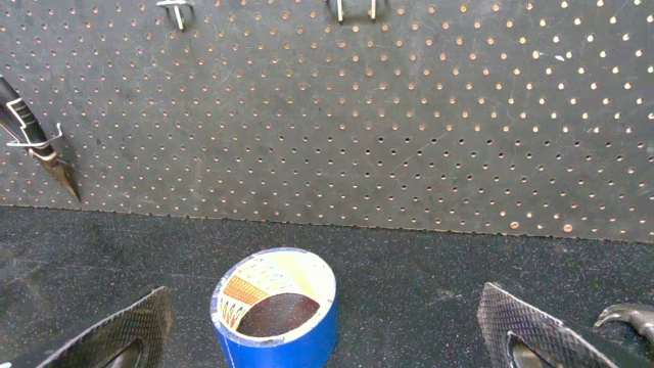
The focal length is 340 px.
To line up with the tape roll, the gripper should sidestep left.
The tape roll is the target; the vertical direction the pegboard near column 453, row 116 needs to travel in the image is down.
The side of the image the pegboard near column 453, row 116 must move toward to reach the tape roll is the left.
